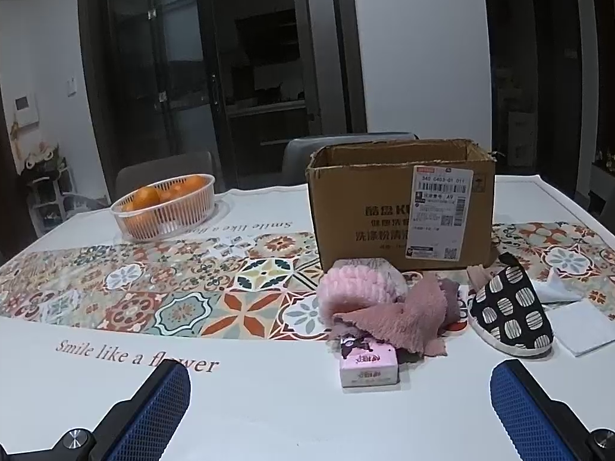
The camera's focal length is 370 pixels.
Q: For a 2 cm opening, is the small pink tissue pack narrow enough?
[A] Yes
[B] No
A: B
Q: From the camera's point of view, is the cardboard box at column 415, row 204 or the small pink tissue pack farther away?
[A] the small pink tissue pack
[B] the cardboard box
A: B
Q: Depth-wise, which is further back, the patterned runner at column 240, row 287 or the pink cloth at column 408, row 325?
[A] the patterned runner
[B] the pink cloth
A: A
